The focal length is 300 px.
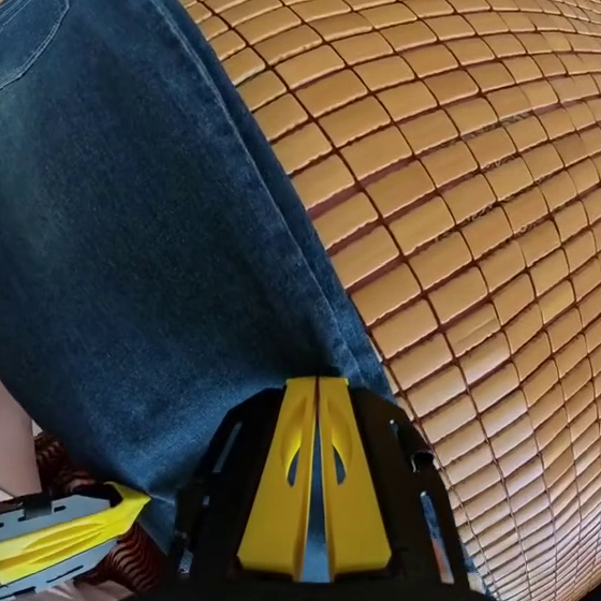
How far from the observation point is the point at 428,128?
15.9 centimetres

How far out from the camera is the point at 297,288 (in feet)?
0.499

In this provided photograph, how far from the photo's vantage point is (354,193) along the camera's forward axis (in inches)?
6.30

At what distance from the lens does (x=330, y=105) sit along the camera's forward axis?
0.160 metres

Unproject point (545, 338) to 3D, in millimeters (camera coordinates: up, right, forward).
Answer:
(-15, 162, 159)

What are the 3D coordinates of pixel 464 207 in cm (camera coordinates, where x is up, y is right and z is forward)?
(5.8, 9.2, 15.9)

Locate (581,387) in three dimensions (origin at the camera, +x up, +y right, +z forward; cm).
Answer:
(-5.1, 21.1, 15.9)

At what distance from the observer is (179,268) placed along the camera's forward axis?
15.2 centimetres

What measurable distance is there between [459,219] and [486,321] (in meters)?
0.062

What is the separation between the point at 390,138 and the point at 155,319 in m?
0.163

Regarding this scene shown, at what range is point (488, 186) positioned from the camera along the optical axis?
159mm

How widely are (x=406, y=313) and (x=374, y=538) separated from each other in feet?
0.413

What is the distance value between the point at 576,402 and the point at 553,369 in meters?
0.044

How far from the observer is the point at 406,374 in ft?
0.529

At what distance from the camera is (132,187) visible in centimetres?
14.8

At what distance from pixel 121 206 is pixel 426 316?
176 millimetres

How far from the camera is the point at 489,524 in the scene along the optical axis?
6.38 inches

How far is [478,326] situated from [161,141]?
0.670 feet
